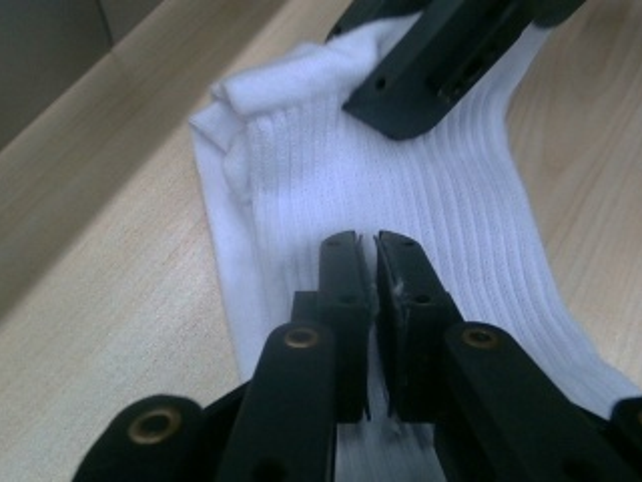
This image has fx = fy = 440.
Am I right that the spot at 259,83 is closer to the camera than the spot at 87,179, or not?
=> Yep
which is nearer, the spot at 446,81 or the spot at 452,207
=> The spot at 446,81
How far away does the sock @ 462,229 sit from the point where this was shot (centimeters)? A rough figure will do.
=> 11 centimeters
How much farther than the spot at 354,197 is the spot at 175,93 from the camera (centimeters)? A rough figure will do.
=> 3 centimeters
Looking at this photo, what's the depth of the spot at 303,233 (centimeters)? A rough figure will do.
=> 10 centimeters
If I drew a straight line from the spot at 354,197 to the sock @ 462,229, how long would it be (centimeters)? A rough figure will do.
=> 3 centimeters
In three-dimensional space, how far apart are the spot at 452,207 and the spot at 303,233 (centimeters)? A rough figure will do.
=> 4 centimeters
